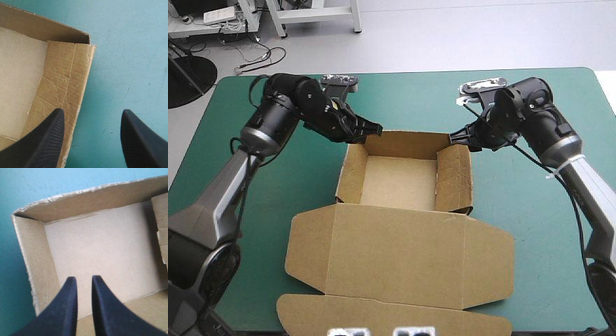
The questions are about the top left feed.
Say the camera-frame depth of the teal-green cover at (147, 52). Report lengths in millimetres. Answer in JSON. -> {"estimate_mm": 295}
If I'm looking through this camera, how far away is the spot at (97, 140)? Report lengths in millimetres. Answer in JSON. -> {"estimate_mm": 302}
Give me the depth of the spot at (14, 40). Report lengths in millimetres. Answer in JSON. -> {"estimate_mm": 289}
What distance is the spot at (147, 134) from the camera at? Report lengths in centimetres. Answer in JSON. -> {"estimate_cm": 8.7}
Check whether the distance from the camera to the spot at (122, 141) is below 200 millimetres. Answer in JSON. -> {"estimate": true}
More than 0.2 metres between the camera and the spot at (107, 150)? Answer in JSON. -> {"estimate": true}
